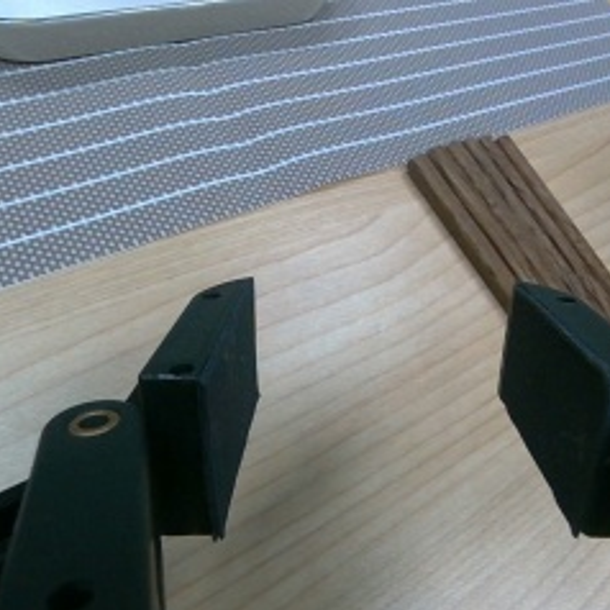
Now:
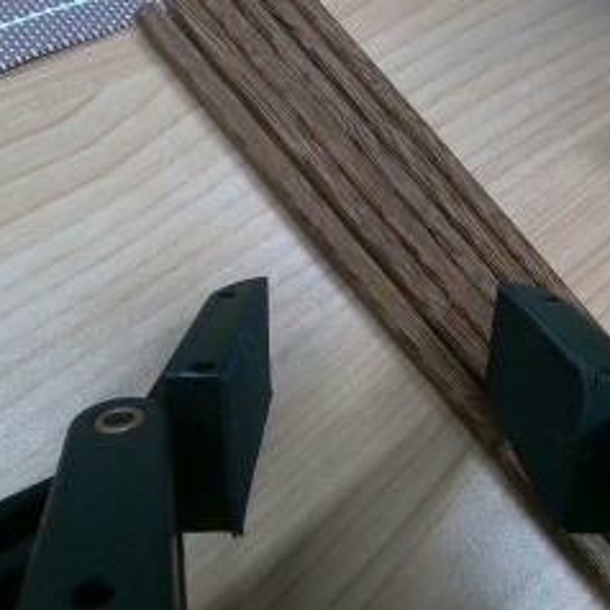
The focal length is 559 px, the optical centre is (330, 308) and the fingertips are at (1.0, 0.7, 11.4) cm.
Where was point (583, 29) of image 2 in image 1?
out of view
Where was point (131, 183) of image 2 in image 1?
[408, 289]
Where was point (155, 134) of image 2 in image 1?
[421, 253]
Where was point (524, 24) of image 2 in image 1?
out of view
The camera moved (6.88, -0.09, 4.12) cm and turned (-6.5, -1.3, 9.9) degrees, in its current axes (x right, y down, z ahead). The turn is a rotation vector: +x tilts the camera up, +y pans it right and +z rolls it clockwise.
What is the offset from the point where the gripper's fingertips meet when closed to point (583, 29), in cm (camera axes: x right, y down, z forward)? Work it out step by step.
Same point in image 1: out of view, so can't triangulate
Depth by eye: about 16.6 cm
Right of the camera = (x - centre x) * depth / focal length = (583 - 330) * 16.6 / 559 = 7.5 cm
Down from the camera = (y - centre y) * depth / focal length = (29 - 308) * 16.6 / 559 = -8.3 cm
From the fingertips = (right, down, depth) - fingertips = (7.5, -8.3, 16.6) - (1.0, 0.7, 11.4) = (6.5, -9.0, 5.2) cm
Between the fingers? no
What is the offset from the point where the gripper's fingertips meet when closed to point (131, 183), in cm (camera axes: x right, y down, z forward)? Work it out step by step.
Same point in image 1: (408, 289)
Lens distortion: small
With the camera's turn undone = (408, 289) rotated by (6.5, 1.3, -9.9) degrees = (412, 211)
Parallax in x = 412 - 131 = 281 px
Pixels from centre = 412 - 330 = 82 px
Depth = (focal length * move right - pixels from centre * move ahead) / parallax = (559 * 6.88 - 82 * 4.12) / 281 = (3845.92 - 337.84) / 281 = 3508.08 / 281 = 12.5 cm
Right of the camera = (x - centre x) * depth / focal length = (131 - 330) * 12.5 / 559 = -4.4 cm
Down from the camera = (y - centre y) * depth / focal length = (183 - 308) * 12.5 / 559 = -2.8 cm
From the fingertips = (right, down, depth) - fingertips = (-4.4, -2.8, 12.5) - (1.0, 0.7, 11.4) = (-5.4, -3.5, 1.1) cm
Between the fingers? no
